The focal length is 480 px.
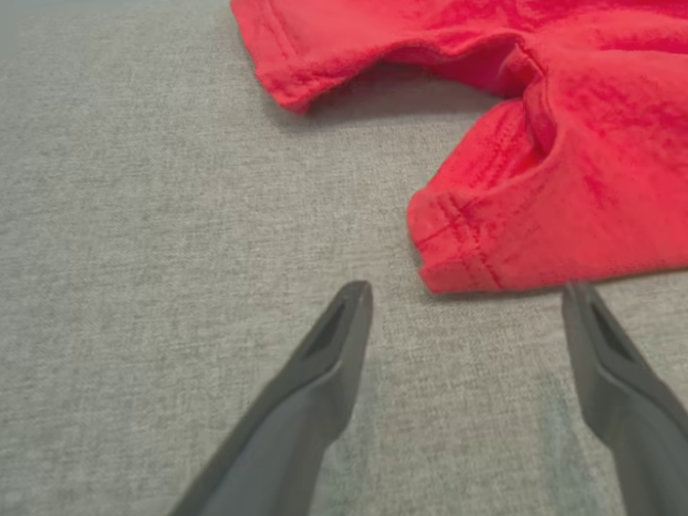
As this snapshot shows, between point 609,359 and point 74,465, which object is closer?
point 609,359

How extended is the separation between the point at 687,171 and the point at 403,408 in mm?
114

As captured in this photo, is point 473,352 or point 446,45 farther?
point 446,45

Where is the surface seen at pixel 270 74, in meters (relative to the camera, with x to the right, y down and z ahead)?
(-0.024, -0.063, 0.176)

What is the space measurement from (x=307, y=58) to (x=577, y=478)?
0.157 metres

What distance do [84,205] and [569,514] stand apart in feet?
0.527

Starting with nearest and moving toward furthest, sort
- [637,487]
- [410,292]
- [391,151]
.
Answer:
[637,487]
[410,292]
[391,151]

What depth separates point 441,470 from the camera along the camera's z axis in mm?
102

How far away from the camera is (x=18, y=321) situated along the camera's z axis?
0.139m

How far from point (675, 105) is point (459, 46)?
0.257 feet

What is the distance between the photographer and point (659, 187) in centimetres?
13.2

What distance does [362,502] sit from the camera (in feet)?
0.331

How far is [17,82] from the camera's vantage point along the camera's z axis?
0.220 metres

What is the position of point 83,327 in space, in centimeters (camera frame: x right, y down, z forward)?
(-6.4, 1.8, 13.6)

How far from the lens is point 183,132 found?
0.187 metres

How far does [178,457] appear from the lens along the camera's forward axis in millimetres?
112

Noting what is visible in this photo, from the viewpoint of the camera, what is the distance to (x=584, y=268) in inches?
4.93

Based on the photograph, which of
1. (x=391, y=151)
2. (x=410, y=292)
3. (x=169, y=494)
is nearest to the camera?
(x=169, y=494)

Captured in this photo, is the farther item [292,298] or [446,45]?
[446,45]

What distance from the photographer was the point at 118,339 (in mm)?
132

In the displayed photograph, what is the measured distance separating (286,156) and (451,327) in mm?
86

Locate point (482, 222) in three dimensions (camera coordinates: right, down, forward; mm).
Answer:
(37, -10, 127)
